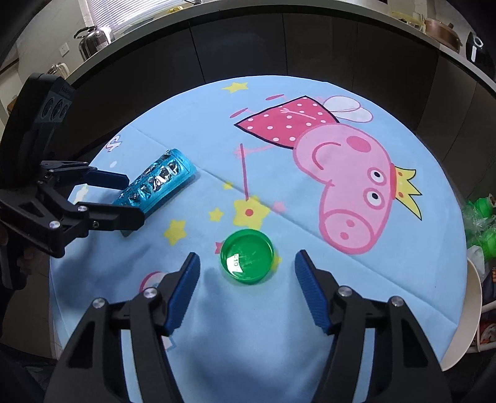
[request] I'd like the distance from the camera to the blue foil blister pack.
[reply] 17.7 cm
[request] Set the gripper width for the green round cap at (x=247, y=254): how wide is it?
[reply] 3.7 cm
[request] Let me know the depth of the green round cap at (x=247, y=254).
[reply] 13.2 cm
